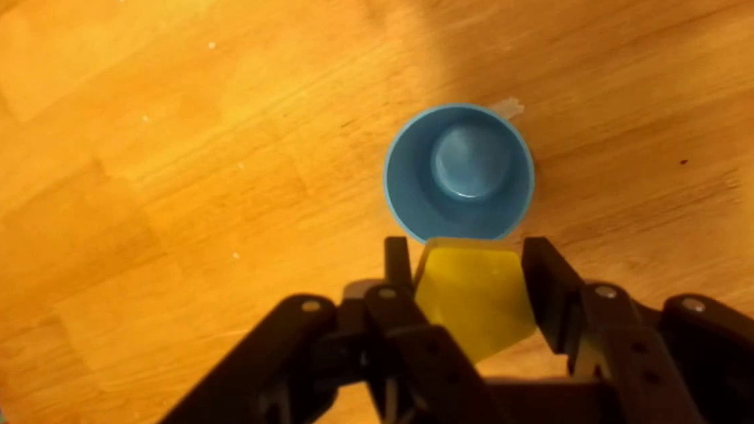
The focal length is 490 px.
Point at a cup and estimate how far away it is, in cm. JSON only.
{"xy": [460, 172], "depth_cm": 33.7}
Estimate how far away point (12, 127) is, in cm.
46.7
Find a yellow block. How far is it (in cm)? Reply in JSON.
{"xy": [476, 303], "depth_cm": 15.1}
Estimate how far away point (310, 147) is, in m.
0.390
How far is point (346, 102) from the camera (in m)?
0.373
